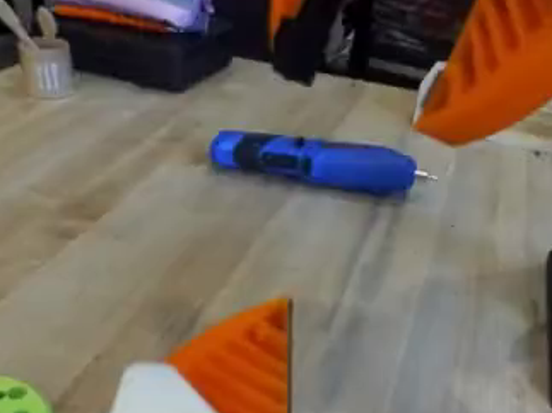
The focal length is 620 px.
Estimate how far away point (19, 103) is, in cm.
73.6
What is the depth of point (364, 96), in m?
0.859
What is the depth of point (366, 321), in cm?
45.8
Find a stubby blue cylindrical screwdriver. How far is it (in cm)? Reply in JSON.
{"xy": [313, 161], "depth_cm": 60.1}
